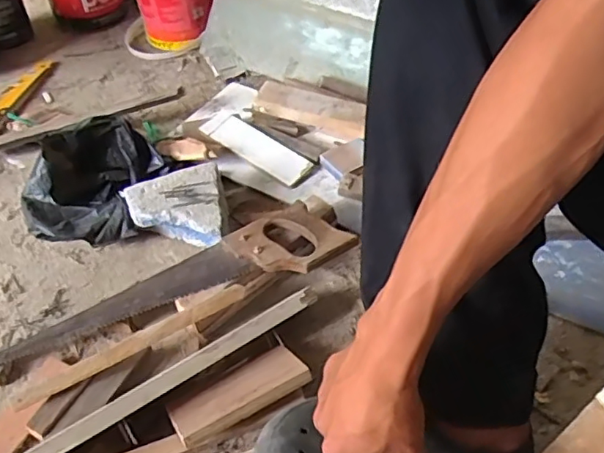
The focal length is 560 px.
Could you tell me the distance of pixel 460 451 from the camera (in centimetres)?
49.2

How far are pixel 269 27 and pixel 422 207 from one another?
0.746 m

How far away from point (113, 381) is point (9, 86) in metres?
0.653

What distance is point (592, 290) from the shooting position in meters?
0.717

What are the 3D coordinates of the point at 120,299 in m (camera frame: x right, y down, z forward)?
(-0.211, 0.085, 0.656)

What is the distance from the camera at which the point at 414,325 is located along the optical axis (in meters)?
0.351

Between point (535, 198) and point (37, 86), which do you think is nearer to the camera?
point (535, 198)

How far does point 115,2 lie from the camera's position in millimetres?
1123

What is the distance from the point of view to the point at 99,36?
110.7cm

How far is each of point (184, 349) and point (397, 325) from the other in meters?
0.355

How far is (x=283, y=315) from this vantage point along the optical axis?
61.9 centimetres

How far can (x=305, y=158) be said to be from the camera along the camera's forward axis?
2.802 ft

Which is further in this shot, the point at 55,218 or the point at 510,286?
the point at 55,218

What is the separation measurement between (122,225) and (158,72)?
419 millimetres

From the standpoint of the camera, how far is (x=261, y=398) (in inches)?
22.22

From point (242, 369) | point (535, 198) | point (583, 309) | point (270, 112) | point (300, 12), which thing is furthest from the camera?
point (300, 12)

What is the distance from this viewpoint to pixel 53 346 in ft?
2.091

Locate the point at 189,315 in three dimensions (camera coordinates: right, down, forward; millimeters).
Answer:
(-125, 99, 625)

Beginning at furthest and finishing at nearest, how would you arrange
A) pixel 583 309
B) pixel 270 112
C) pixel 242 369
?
pixel 270 112 → pixel 583 309 → pixel 242 369

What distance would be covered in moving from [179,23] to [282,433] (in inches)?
32.18

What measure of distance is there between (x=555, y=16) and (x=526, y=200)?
9.7cm

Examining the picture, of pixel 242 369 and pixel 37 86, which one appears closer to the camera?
pixel 242 369

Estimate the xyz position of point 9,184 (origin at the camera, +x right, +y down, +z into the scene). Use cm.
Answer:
(-43.4, -6.3, 83.9)
